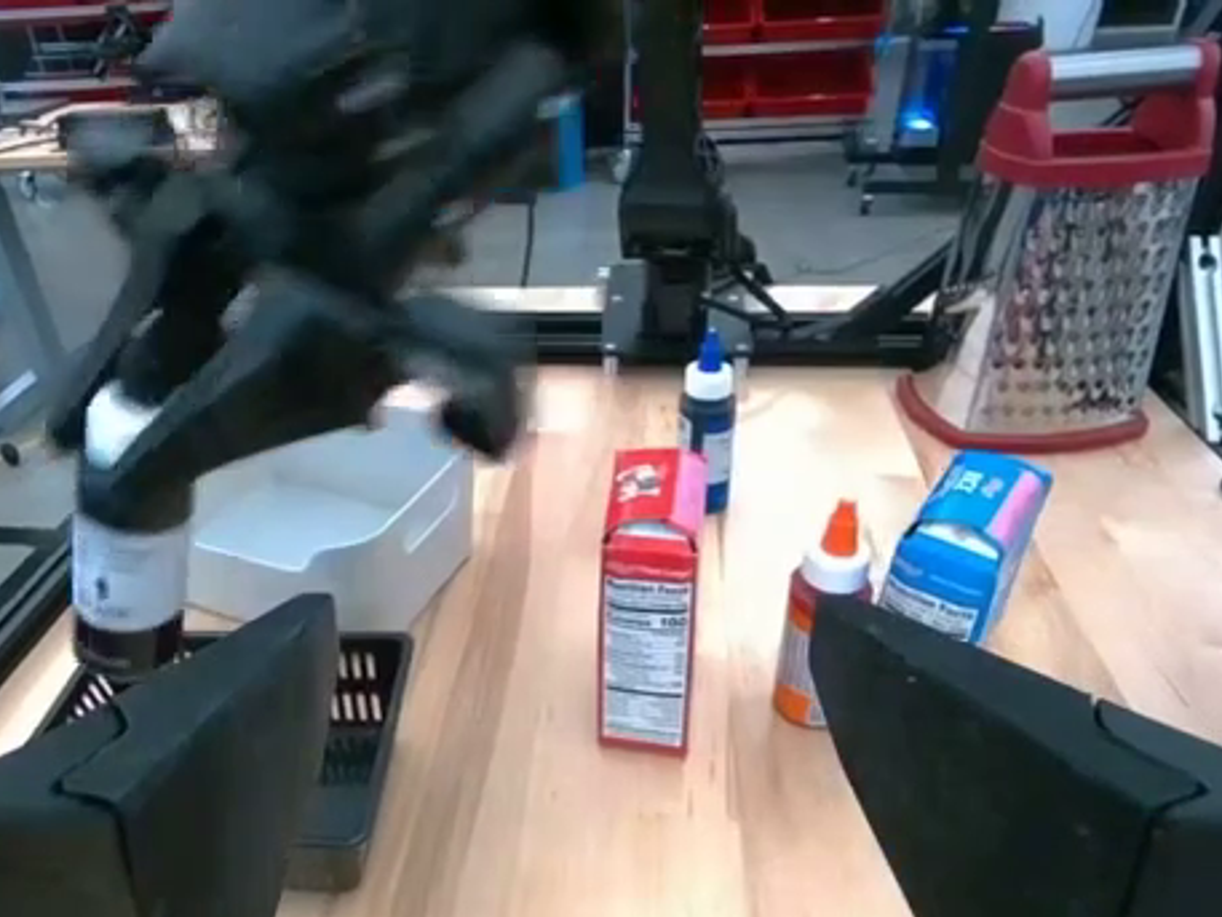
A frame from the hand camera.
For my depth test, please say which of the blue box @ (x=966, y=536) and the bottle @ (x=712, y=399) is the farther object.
bottle
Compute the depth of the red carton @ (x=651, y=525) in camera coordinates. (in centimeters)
34.2
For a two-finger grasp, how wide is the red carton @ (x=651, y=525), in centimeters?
3.7
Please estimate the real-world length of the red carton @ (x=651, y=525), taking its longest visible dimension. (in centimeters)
13.6
